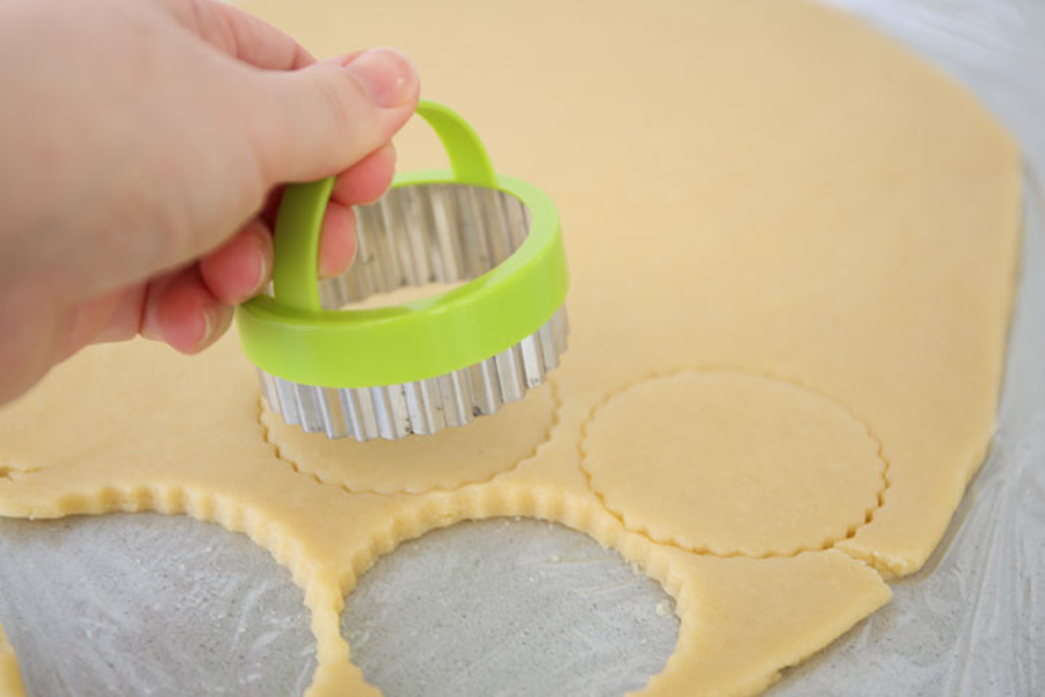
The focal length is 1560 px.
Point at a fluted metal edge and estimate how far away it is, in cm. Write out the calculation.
Position in the image: (421, 394)
Endpoints: (285, 420), (558, 365)
Span in the image = √((558 − 285)² + (420 − 365)²) = 278 px
Real span ≈ 5.8 cm
Distance from the camera = focal length × real span / span in the image = 1560 × 5.8 / 278 = 32.5 cm
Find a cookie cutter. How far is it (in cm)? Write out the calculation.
Position in the image: (425, 331)
Endpoints: (263, 392), (556, 212)
Span in the image = √((556 − 263)² + (392 − 212)²) = 344 px
Real span ≈ 7.1 cm
Distance from the camera = focal length × real span / span in the image = 1560 × 7.1 / 344 = 32.2 cm
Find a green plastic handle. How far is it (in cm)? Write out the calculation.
Position in the image: (414, 323)
Endpoints: (243, 346), (559, 235)
Span in the image = √((559 − 243)² + (346 − 235)²) = 335 px
Real span ≈ 6.7 cm
Distance from the camera = focal length × real span / span in the image = 1560 × 6.7 / 335 = 31.2 cm
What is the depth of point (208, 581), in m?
0.325
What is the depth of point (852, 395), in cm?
36.1
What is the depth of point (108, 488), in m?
0.342
